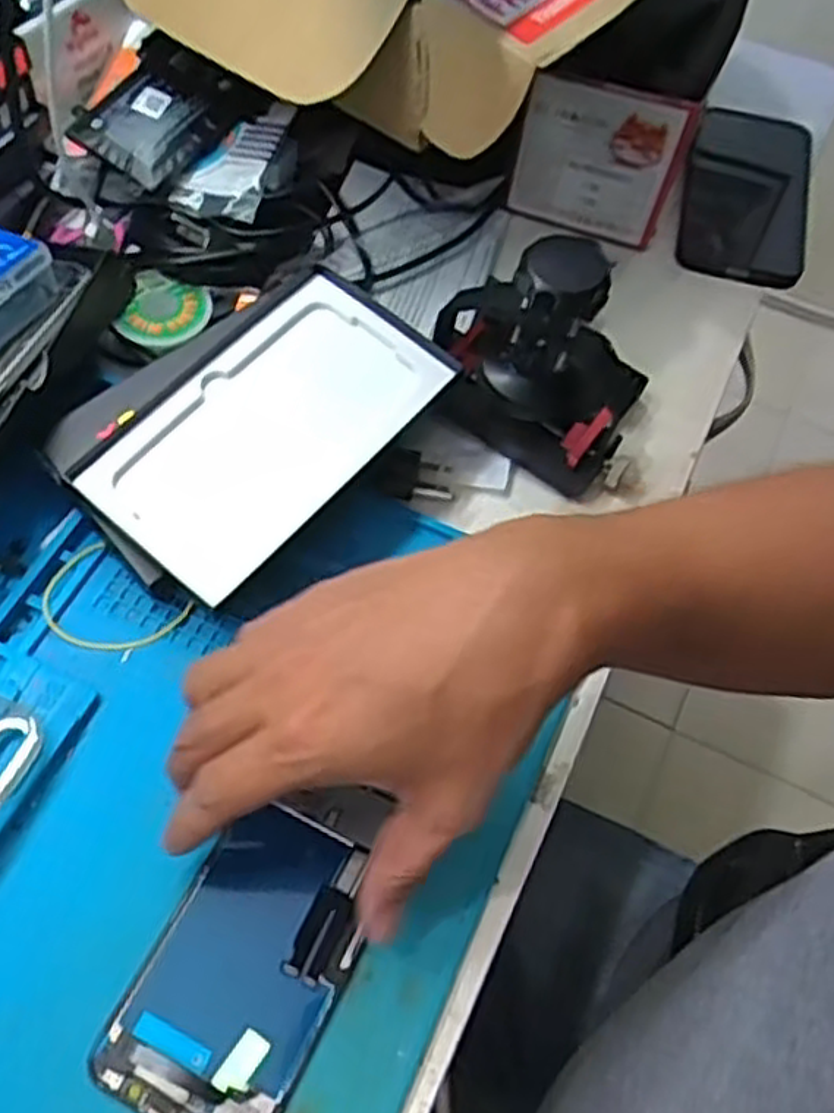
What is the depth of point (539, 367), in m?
0.414
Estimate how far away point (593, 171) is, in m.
0.520
